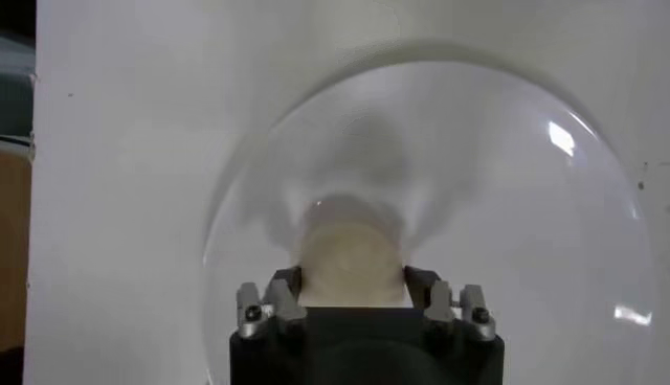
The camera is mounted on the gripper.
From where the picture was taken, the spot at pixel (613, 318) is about 26.9 cm away.
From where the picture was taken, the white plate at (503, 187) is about 25.0 cm away.
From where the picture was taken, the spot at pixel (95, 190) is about 23.4 cm away.
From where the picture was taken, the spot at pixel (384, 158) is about 23.7 cm away.
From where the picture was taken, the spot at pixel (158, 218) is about 23.7 cm away.
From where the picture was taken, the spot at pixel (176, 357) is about 24.4 cm away.
